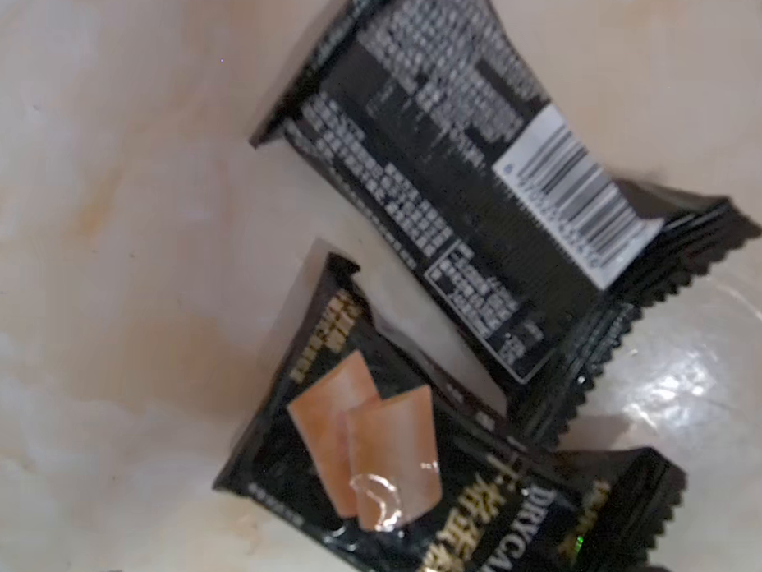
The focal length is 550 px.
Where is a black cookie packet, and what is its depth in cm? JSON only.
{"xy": [419, 113], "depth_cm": 10.0}
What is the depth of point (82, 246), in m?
0.13
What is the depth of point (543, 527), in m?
0.10
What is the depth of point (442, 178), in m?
0.10
